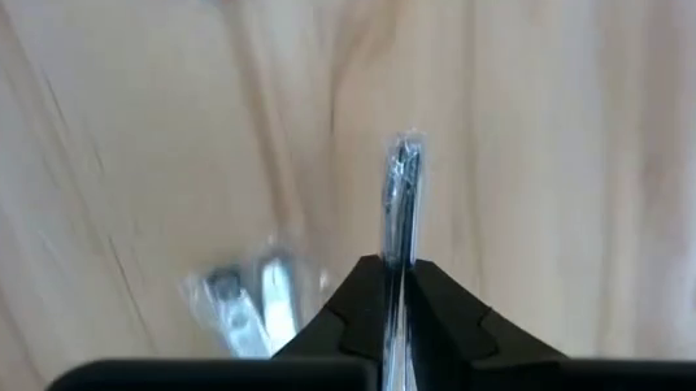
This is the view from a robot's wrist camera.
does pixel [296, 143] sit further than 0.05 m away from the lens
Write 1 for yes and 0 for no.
1
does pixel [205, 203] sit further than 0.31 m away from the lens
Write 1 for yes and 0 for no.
0
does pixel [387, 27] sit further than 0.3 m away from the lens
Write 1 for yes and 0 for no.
0
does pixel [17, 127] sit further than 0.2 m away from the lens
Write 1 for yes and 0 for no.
0
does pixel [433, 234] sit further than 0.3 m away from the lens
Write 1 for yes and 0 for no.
0
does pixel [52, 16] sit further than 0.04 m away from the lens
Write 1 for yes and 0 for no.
1
